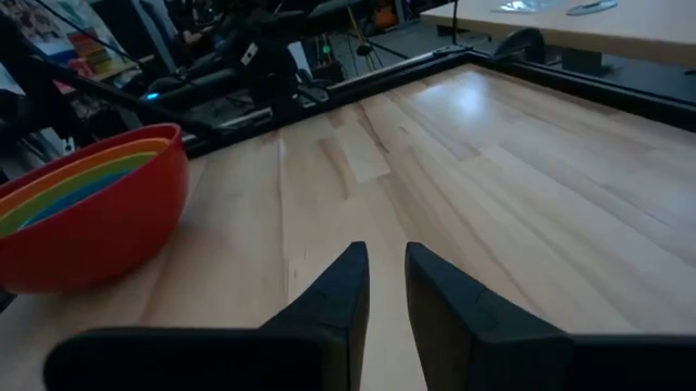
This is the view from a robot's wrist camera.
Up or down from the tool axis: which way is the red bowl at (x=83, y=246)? The gripper should go down.
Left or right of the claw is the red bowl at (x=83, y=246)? Left, as far as I can tell.
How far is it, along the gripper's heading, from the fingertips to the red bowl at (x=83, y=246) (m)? Around 0.183m to go.
